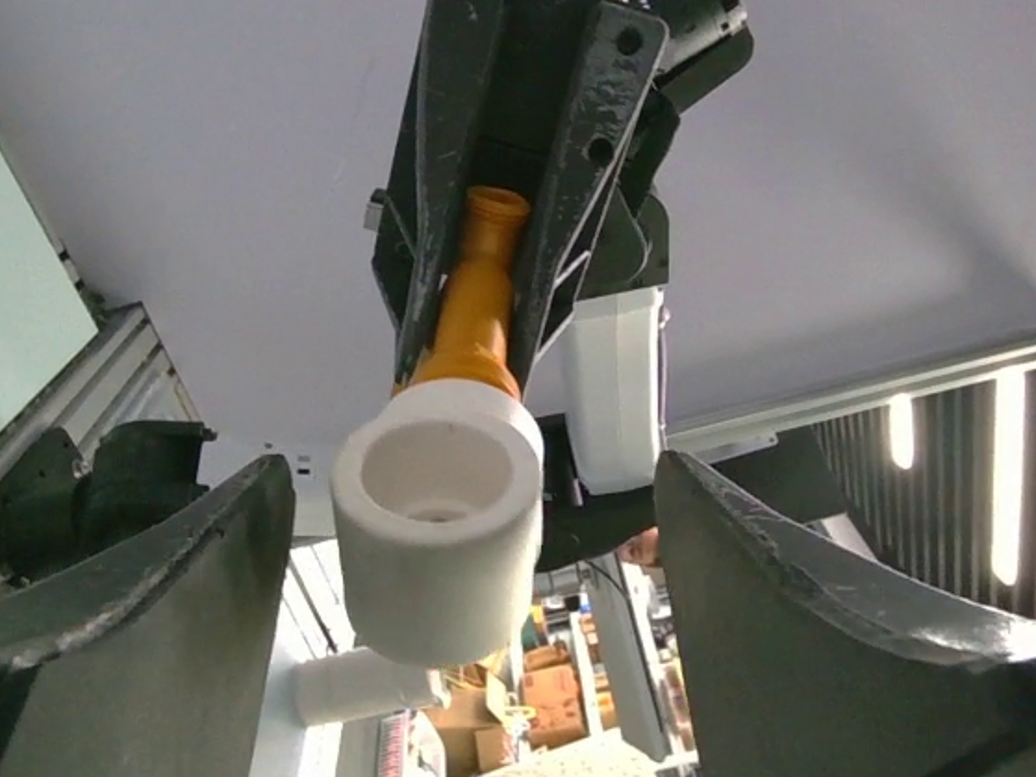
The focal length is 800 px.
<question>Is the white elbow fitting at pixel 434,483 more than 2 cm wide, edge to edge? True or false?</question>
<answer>true</answer>
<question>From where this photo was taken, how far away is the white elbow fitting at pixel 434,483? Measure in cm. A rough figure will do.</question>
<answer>roughly 15 cm</answer>
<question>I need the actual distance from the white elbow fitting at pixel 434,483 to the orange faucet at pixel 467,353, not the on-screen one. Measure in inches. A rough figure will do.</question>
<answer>roughly 2 in</answer>
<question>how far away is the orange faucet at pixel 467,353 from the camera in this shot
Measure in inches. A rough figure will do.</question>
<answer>roughly 8 in</answer>
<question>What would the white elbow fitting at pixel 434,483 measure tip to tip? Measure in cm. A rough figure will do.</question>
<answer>roughly 6 cm</answer>
